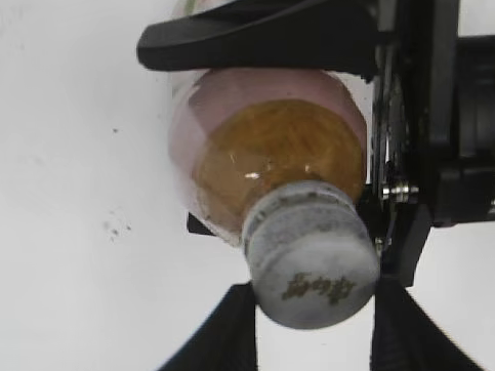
[request] teleop here, will the bottle @ (269,141) fit between the pads at 3 centimeters open? (yes/no)
[reply] no
[request] Estimate the real-world distance between the white cap @ (306,246) and the bottle @ (269,141). Reply in plain English.
[reply] That's roughly 3.9 centimeters.
[request] narrower than 1 centimeter, the white cap @ (306,246)? (yes/no)
[reply] no
[request] Give the depth of the white cap @ (306,246) relative to the camera. Reply in plain English.
[reply] It's roughly 11.0 centimeters from the lens.
